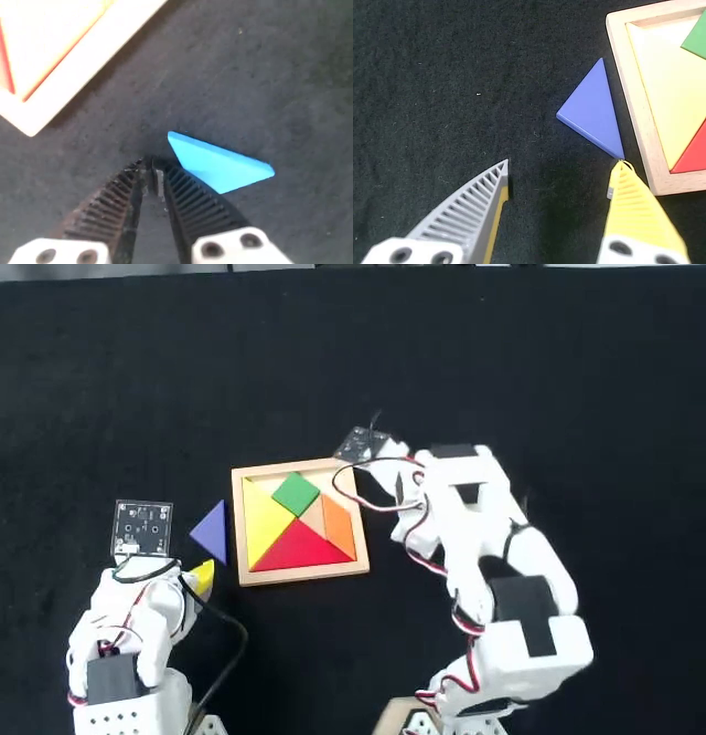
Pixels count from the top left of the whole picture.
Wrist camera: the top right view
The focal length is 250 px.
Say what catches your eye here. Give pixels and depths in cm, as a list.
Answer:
- purple triangle (594, 112): 15.1 cm

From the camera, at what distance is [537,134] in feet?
0.514

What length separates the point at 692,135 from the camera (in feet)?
0.452

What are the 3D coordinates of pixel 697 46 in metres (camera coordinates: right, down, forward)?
(0.105, -0.050, 0.152)

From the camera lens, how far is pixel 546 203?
14.5 cm

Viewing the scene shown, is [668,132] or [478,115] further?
[478,115]

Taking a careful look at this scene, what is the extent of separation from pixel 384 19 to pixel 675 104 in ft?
0.724

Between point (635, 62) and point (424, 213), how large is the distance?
158 millimetres

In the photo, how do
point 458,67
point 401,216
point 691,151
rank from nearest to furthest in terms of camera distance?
point 691,151 < point 401,216 < point 458,67

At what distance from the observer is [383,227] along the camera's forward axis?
155mm

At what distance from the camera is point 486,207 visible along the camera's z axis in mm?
97

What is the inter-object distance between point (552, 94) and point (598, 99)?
2.9 cm

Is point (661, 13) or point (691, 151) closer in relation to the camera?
point (691, 151)

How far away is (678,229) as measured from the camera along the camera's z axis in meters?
0.131

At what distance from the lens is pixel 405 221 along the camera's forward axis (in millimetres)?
154

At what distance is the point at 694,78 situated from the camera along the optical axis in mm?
147

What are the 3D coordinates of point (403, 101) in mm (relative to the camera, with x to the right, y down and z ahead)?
(-85, -19, 178)

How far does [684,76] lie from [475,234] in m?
0.144
